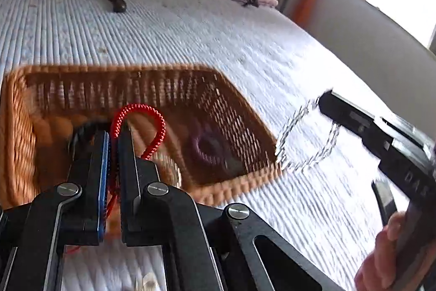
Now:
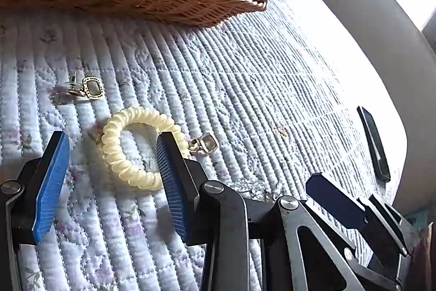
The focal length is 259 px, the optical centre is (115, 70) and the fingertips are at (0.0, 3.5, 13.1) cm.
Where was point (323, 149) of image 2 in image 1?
[332, 255]
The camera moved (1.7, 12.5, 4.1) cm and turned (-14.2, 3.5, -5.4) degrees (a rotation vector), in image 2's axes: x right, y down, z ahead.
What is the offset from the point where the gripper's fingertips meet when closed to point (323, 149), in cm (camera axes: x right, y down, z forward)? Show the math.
Same point in image 1: (332, 255)
Lens distortion: too large to triangulate
Estimated depth: about 20.8 cm
Right of the camera: about 23.3 cm
Down from the camera: about 8.8 cm
From the fingertips = (right, down, depth) - fingertips = (23.3, 8.8, 20.8) - (0.0, 3.5, 13.1) = (23.3, 5.3, 7.7) cm
Between the fingers? no
